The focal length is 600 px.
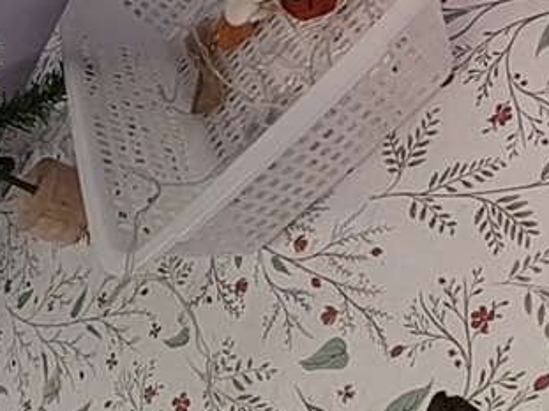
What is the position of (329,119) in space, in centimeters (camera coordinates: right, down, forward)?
(2.9, -4.5, 31.3)

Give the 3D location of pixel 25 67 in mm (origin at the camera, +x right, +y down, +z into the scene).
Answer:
(-391, -216, 875)

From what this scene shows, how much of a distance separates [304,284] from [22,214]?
323 millimetres

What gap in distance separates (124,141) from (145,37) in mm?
203

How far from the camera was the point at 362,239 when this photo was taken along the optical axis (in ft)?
1.193

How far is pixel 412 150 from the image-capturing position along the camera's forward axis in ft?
1.190

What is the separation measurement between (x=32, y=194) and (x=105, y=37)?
0.171 metres

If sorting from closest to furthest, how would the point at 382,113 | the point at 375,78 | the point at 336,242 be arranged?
the point at 375,78 < the point at 382,113 < the point at 336,242

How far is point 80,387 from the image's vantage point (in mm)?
484

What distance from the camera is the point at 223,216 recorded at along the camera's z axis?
0.337 m

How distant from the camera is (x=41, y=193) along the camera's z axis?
55.1 centimetres

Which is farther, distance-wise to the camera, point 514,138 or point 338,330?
point 338,330

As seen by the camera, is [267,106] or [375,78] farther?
[267,106]

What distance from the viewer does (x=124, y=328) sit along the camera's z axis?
18.68 inches

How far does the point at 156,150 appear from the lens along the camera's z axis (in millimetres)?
459

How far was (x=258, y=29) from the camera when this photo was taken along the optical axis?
500mm

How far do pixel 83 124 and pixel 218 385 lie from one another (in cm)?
21.1

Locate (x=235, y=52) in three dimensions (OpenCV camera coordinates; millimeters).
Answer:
(-32, -132, 508)

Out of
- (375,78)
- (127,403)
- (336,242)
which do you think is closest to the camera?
(375,78)

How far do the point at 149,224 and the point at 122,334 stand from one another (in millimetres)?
144

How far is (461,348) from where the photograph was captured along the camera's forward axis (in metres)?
0.299

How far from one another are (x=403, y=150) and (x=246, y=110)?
0.151m

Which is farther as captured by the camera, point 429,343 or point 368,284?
point 368,284
